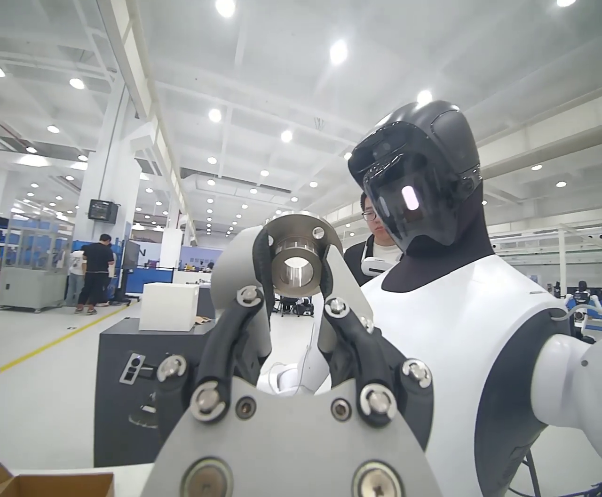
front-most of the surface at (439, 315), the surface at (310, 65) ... surface at (439, 315)
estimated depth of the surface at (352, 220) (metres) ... 7.75
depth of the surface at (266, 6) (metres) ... 2.91
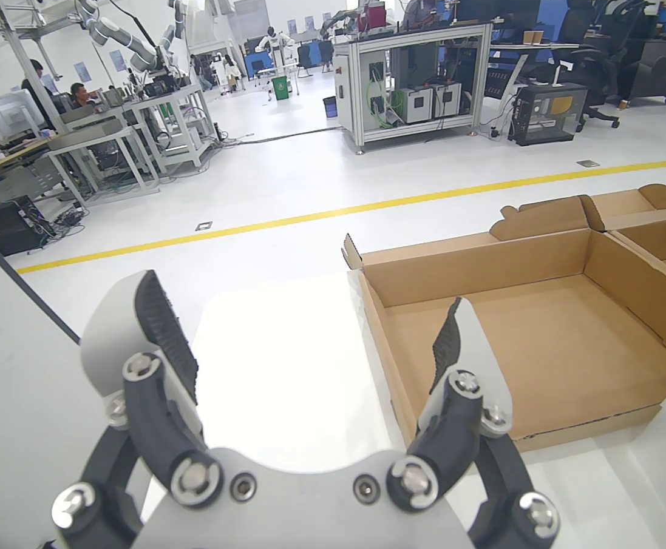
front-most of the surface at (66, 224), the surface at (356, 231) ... surface at (356, 231)
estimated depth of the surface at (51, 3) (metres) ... 2.54
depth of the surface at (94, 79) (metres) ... 3.71
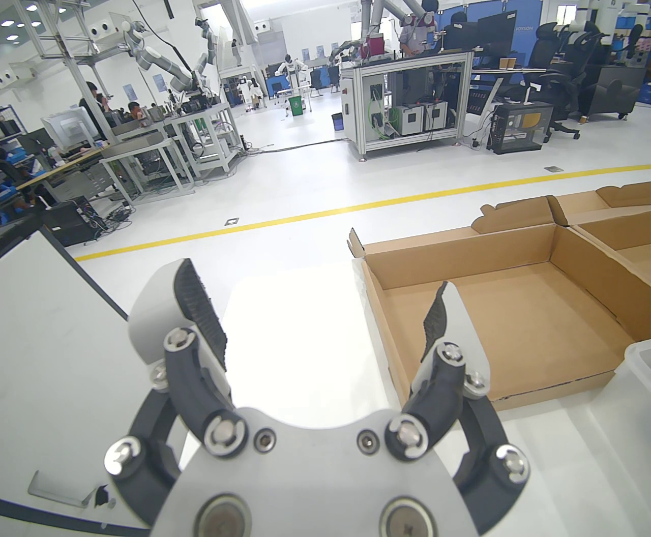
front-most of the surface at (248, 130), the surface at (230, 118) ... surface at (230, 118)
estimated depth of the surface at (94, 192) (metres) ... 3.26
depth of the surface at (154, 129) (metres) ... 3.07
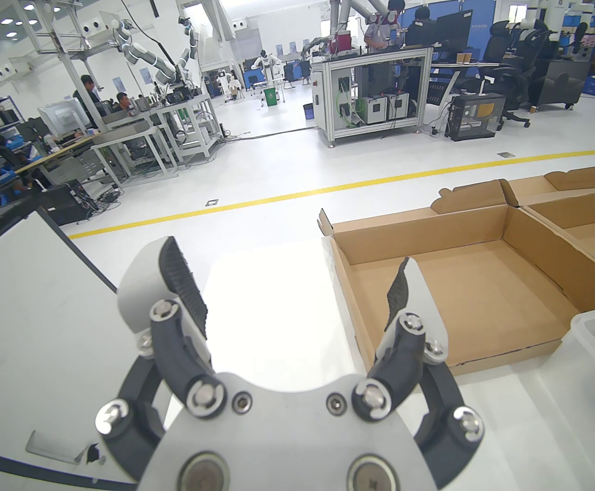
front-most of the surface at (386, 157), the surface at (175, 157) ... surface at (386, 157)
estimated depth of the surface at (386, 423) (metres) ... 0.06
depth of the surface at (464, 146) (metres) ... 2.28
